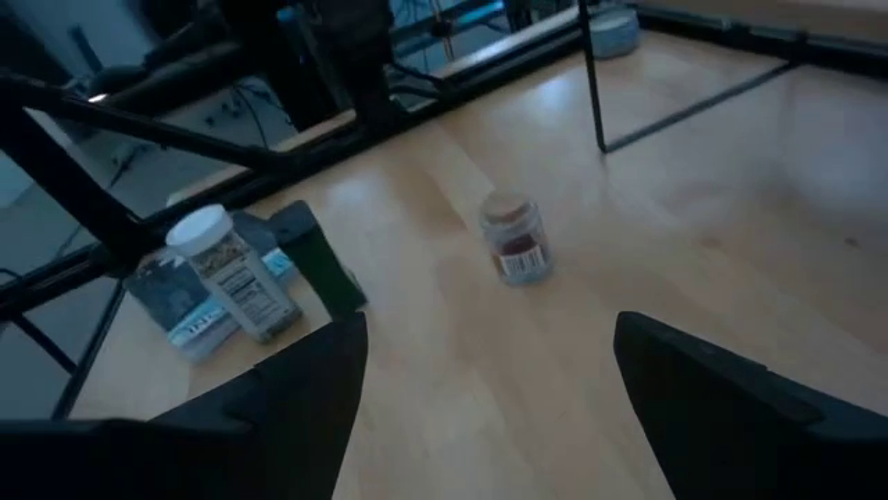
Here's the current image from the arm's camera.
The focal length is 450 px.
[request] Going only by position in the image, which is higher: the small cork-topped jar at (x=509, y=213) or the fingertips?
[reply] The small cork-topped jar at (x=509, y=213) is higher in the image.
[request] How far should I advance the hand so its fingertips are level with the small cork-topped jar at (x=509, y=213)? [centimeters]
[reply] The small cork-topped jar at (x=509, y=213): 18.3 cm.
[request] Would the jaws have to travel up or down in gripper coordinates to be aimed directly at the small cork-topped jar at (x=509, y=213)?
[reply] It's down in the gripper's frame.
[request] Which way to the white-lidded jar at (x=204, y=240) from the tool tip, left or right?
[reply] The answer is left.
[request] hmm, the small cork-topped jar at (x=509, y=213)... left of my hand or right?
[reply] Right, judging by the image.
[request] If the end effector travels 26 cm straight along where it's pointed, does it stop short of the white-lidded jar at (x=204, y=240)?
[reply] no
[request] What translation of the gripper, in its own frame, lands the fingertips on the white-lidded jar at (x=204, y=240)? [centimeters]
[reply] Move the gripper 17.9 cm left, 4.7 cm down and 19.5 cm forward.
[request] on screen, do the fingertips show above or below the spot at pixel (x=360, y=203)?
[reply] The fingertips appear below the spot at pixel (x=360, y=203) in the shot.
